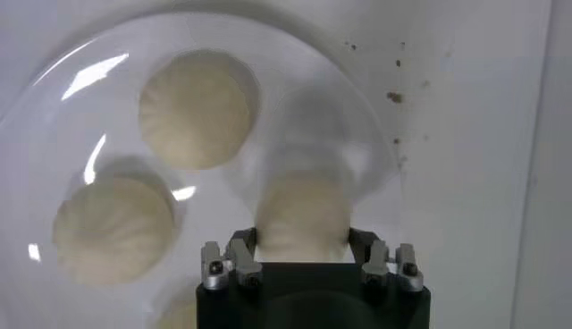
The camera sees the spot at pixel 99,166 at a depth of 27 cm.
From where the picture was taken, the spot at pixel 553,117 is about 34 cm away.
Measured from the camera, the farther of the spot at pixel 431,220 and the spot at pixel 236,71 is the spot at pixel 431,220.
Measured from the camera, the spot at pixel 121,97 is 26 cm away.
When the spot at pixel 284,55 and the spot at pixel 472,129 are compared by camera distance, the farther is the spot at pixel 472,129.
